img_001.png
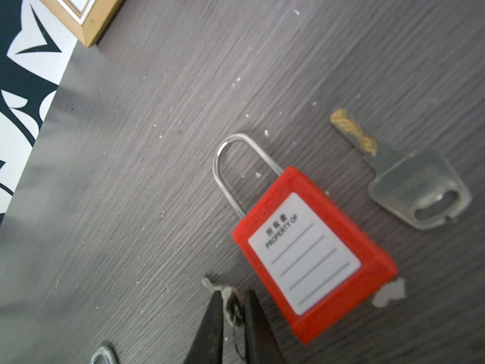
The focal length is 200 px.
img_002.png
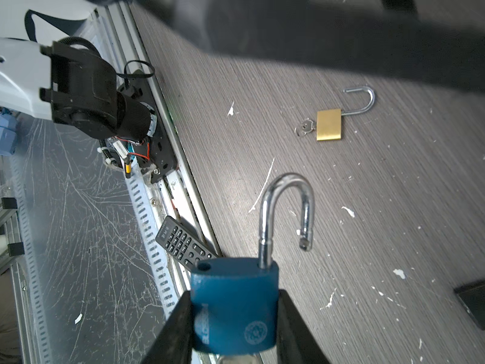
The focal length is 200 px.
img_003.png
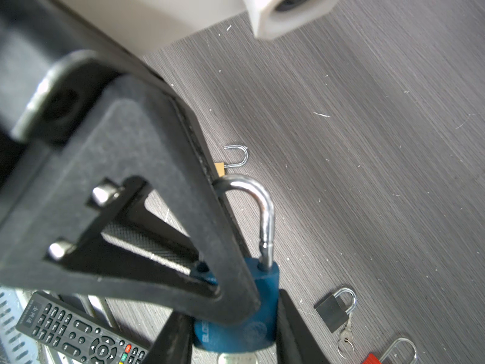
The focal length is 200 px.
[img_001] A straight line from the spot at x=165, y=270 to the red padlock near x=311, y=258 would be 11 cm long.
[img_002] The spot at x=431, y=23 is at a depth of 23 cm.
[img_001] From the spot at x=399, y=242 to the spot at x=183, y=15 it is 21 cm.
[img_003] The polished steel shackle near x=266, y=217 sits 8 cm from the camera.
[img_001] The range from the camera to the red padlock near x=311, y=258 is 7 cm.
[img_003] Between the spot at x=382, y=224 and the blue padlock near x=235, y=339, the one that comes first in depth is the blue padlock near x=235, y=339.
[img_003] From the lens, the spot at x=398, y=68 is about 31 cm away.
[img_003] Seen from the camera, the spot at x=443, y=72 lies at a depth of 30 cm.
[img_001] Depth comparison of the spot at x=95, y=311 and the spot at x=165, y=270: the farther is the spot at x=95, y=311.
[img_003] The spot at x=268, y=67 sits 30 cm from the camera.
